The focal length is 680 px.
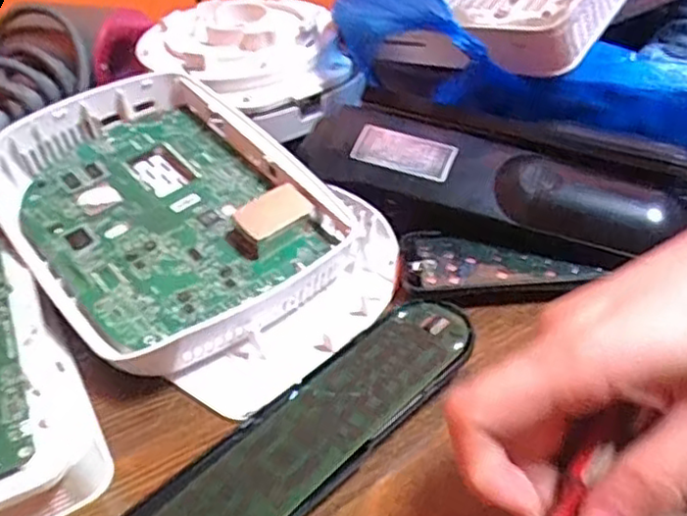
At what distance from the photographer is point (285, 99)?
0.422 m

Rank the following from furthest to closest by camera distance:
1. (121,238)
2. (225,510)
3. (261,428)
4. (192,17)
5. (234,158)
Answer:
1. (192,17)
2. (234,158)
3. (121,238)
4. (261,428)
5. (225,510)

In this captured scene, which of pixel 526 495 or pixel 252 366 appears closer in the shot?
pixel 526 495

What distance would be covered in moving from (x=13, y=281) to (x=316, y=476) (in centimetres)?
18.1

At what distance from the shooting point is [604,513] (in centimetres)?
18.0

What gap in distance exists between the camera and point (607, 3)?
376mm

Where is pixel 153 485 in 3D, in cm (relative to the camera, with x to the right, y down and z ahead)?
(-7.7, 9.3, 28.0)

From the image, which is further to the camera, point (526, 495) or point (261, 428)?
point (261, 428)

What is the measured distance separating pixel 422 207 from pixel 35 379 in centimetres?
19.8

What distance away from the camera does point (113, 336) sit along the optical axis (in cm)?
31.7

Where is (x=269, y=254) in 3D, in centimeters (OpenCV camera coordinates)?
(-3.8, -0.2, 34.9)

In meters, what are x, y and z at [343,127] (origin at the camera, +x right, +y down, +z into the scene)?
(0.000, -0.076, 0.393)

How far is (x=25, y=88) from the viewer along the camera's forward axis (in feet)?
1.386

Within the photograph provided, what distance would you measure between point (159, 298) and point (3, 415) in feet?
0.284

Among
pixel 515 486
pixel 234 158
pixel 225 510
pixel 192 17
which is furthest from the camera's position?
pixel 192 17

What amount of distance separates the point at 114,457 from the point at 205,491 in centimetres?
5.2

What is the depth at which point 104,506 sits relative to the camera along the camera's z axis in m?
0.273

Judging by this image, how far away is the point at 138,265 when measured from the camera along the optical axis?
1.121 feet

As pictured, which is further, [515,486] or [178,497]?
[178,497]

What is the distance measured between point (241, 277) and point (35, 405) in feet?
0.354

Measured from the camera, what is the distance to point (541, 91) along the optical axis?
0.379 meters

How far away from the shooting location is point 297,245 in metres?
0.353

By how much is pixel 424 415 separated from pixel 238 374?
8.8 centimetres
